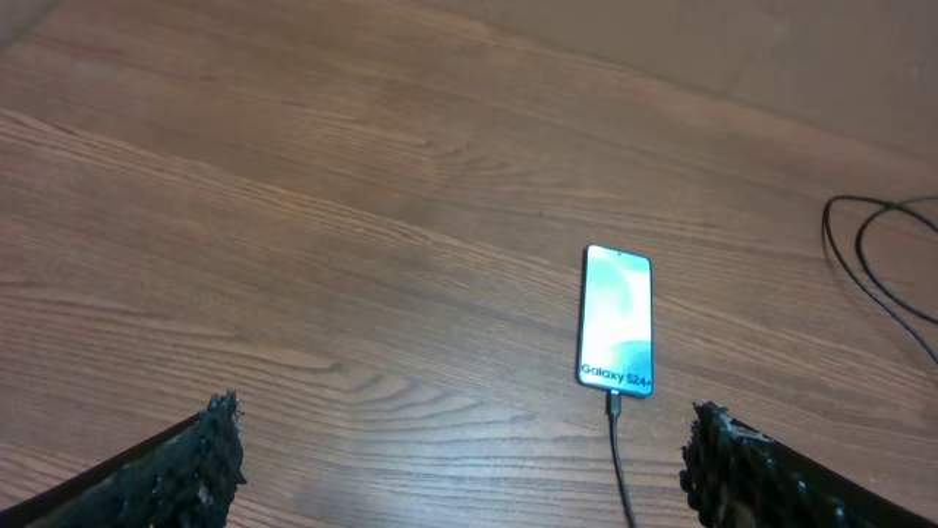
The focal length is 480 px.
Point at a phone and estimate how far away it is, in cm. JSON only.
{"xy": [617, 339], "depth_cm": 47.6}
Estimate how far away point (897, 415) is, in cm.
50.1
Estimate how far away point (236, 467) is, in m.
0.096
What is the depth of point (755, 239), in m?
0.585
